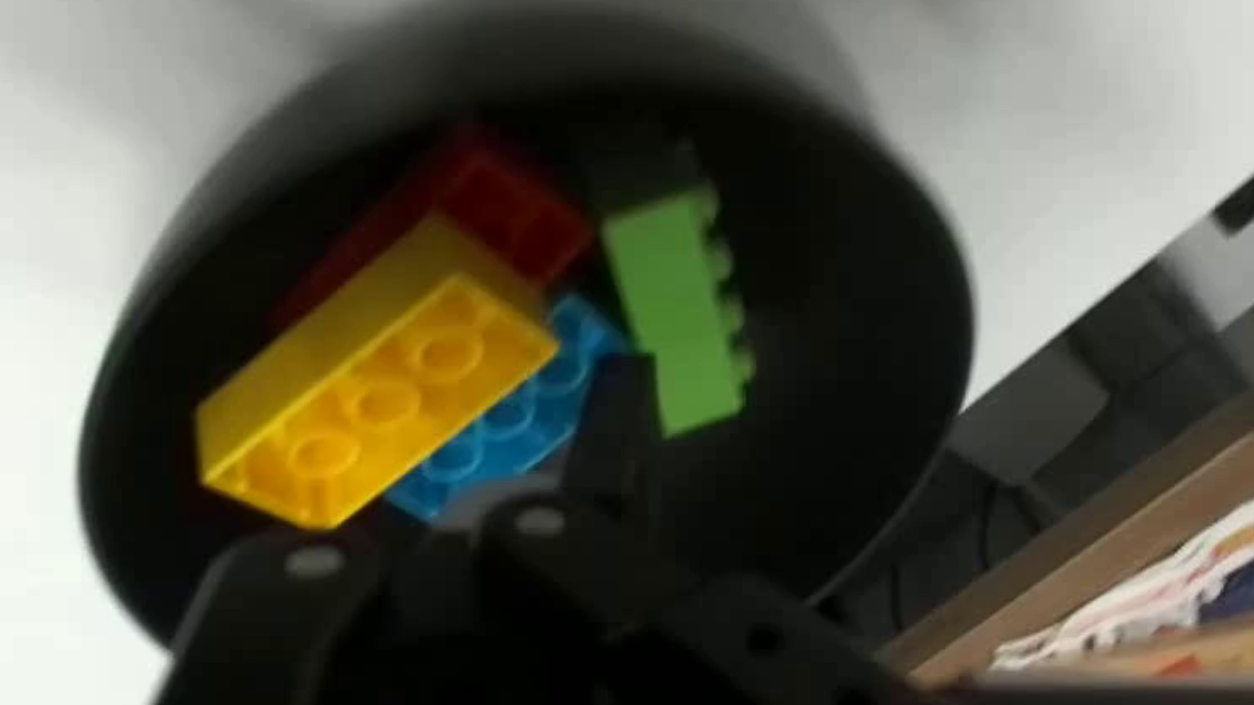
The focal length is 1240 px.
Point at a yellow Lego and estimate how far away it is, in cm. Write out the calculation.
Location: (414, 348)
Opposite edges: (232, 495), (512, 268)
Span in the image = sqrt((512 - 232)^2 + (495 - 268)^2) = 360 px
Physical span: about 6.7 cm
Distance from the camera = focal length * physical span / span in the image = 1240 * 6.7 / 360 = 23.1 cm
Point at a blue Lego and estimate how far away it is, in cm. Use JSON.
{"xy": [512, 437], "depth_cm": 27.5}
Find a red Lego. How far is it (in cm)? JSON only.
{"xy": [475, 184], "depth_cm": 23.7}
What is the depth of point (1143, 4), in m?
0.30
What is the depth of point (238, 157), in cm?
21.9
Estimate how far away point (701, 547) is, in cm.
31.0
